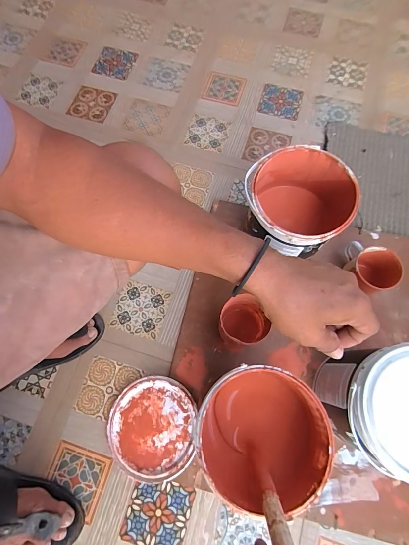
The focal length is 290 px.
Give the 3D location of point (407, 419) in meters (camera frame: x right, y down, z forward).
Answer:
(0.276, 0.201, 0.392)

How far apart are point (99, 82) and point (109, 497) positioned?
3.331 ft

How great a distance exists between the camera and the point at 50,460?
0.55 metres

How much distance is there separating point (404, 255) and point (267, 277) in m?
0.56

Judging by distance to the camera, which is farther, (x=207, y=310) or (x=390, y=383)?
(x=207, y=310)

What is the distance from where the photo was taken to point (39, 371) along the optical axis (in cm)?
57.5

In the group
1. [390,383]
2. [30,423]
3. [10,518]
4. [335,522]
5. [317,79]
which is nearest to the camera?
[390,383]

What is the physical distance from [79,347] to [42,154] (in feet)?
1.47

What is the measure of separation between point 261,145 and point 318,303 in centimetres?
62.8

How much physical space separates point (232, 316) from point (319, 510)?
1.229ft

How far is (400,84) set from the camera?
32.13 inches

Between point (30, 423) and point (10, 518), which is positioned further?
point (30, 423)

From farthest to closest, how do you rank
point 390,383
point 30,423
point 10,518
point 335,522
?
1. point 30,423
2. point 335,522
3. point 10,518
4. point 390,383

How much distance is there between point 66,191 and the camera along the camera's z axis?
24.8 cm

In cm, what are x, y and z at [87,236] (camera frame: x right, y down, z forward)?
(-10.6, -3.3, 26.1)

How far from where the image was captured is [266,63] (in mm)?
845

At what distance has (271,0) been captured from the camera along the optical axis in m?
0.90

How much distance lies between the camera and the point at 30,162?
0.24 metres

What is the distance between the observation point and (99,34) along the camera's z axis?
0.89 m

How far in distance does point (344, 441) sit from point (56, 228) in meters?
0.61

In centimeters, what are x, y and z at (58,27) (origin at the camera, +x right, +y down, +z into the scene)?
(-46.0, -77.2, 90.7)

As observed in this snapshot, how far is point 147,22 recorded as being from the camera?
90.0cm

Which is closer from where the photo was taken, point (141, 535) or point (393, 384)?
point (393, 384)
